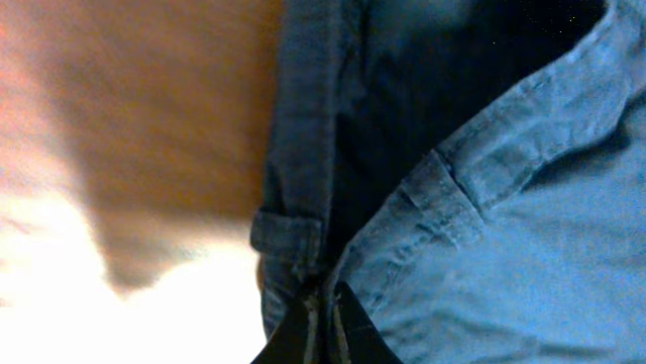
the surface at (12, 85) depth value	7.5 centimetres
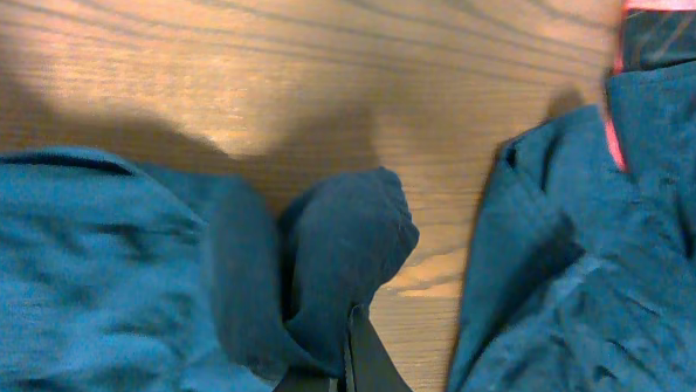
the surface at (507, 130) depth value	33.8 centimetres
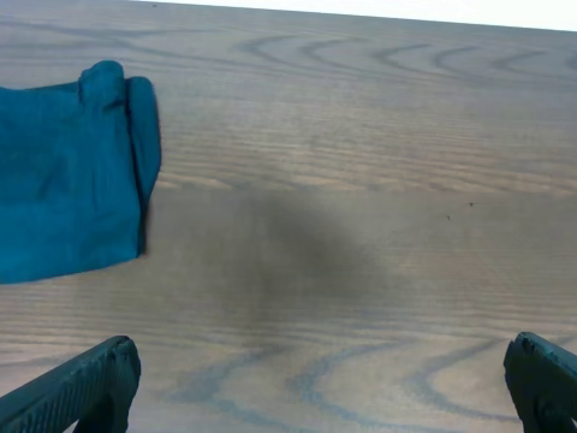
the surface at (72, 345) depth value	37.5 centimetres
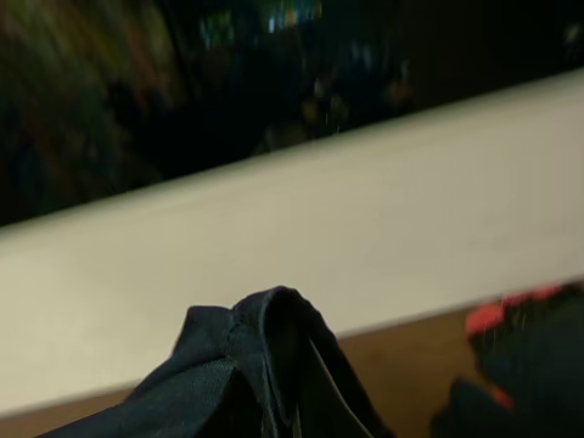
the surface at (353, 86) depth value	84.8 centimetres
